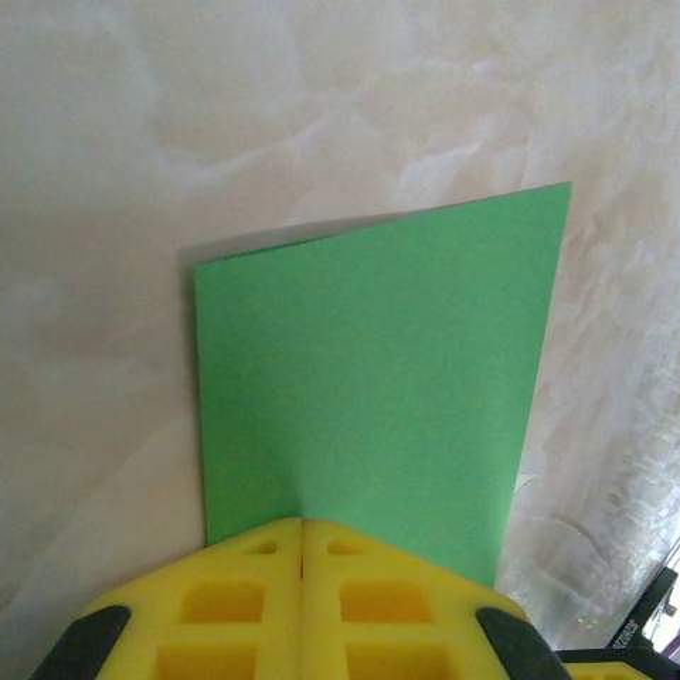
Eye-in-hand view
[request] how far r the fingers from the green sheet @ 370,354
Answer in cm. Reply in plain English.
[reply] The separation between the fingertips and the green sheet @ 370,354 measures 3.5 cm.
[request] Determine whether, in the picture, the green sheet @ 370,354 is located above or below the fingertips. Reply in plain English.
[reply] In the picture, the green sheet @ 370,354 is above the fingertips.
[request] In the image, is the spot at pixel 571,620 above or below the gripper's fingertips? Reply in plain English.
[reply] The spot at pixel 571,620 appears below the gripper's fingertips in the image.
